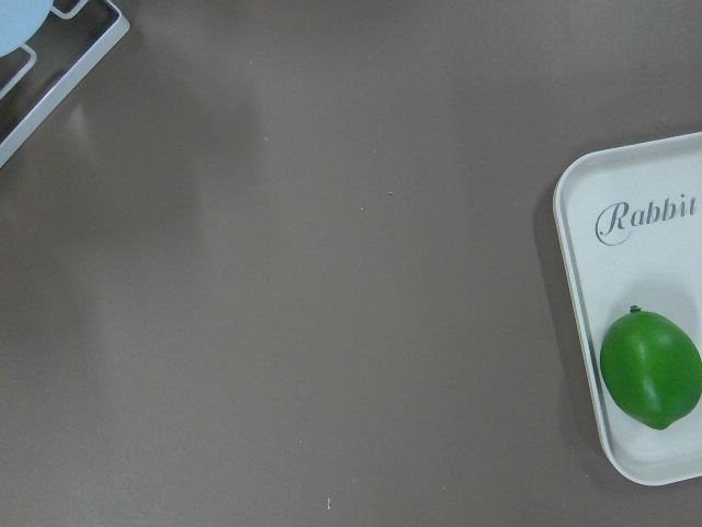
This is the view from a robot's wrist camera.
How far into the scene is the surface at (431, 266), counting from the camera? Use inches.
~13 in
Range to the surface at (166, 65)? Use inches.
~13 in
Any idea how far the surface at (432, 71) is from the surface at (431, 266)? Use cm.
~13 cm
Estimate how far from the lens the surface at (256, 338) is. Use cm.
~34 cm
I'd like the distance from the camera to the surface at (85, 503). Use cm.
~33 cm
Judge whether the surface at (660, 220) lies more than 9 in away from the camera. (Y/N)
Y
